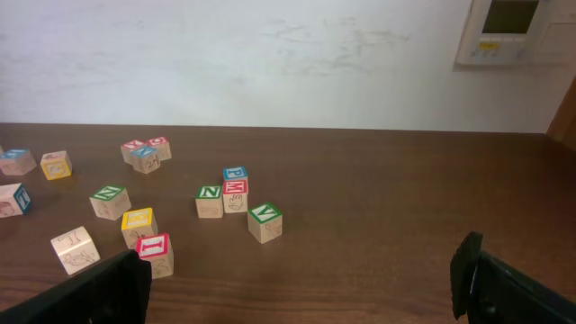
Depth check: is the spot at pixel (564, 101) in front of the spot at pixel (125, 14) from the camera's point of view? Answer yes or no.
no
Depth check: is the spot at pixel (208, 263) in front of the spot at pixel (487, 78) from the camera's point of view? Answer yes or no.
yes
